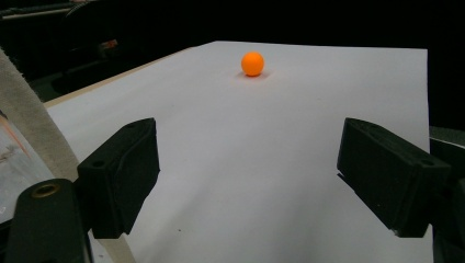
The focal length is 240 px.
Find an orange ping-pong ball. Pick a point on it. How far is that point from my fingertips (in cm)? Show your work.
Where the fingertips would meet: at (253, 135), depth: about 11.2 cm
Orange ping-pong ball: at (252, 63), depth: about 40.1 cm
Ahead = object depth - fingertip depth = 40.1 - 11.2 = 28.9 cm
Right of the fingertips: about 2.4 cm
Down from the fingertips: about -11.8 cm
Distance = sqrt(ahead^2 + right^2 + down^2) = sqrt(28.9^2 + 2.4^2 + (-11.8)^2) = 31.3 cm
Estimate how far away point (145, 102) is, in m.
0.365
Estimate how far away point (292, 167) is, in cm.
22.0
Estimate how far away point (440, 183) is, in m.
0.067
